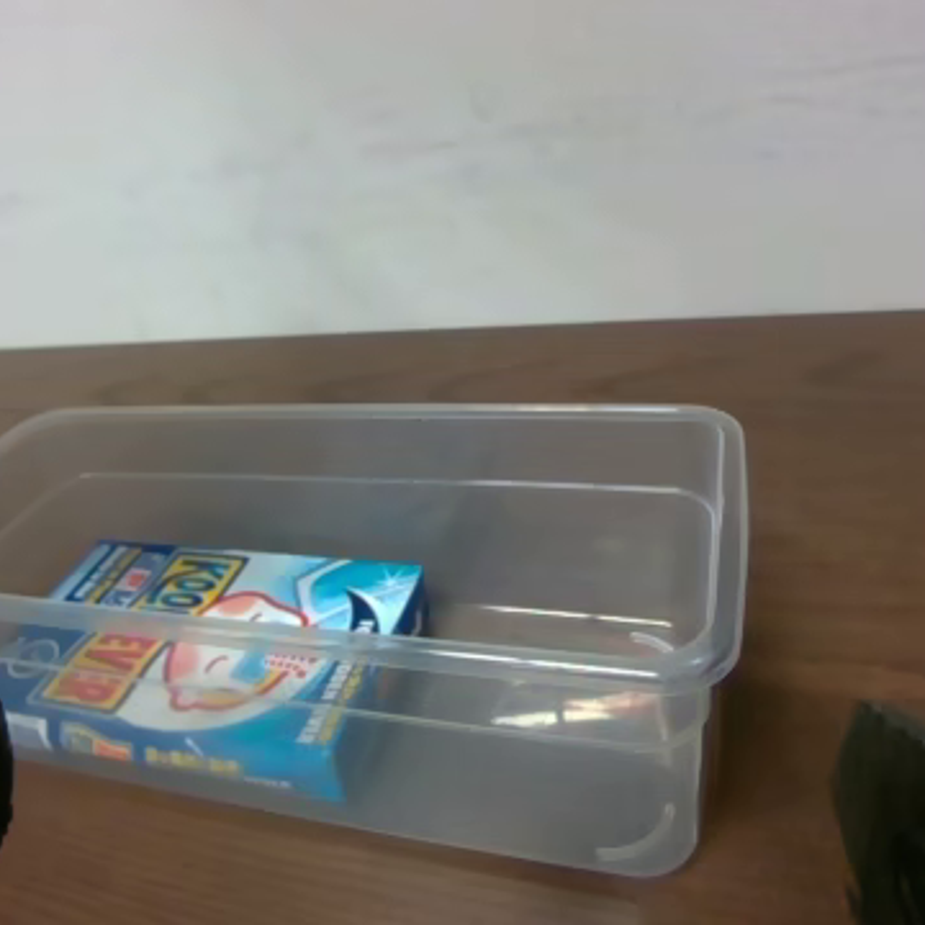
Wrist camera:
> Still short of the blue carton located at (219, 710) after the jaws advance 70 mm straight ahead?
Yes.
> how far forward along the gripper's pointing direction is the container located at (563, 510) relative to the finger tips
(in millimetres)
223 mm.
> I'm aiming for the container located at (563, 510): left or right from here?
Right.
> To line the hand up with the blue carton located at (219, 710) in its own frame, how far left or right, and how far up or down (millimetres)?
69 mm to the left, 122 mm down.
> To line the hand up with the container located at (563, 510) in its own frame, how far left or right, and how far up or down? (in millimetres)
55 mm to the right, 85 mm down.
